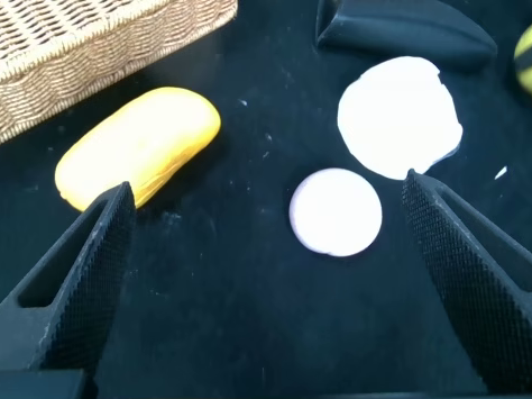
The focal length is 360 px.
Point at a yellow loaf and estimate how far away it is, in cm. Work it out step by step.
Location: (149, 138)
Edges: (75, 206), (195, 93)
Apparent size = √((195 − 75)² + (206 − 93)²) = 165 px
Real size ≈ 11.1 cm
Distance = focal length × real size ÷ apparent size = 360 × 11.1 ÷ 165 = 24.2 cm
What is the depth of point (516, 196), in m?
0.352
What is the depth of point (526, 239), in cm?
34.2
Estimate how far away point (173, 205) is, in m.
0.275
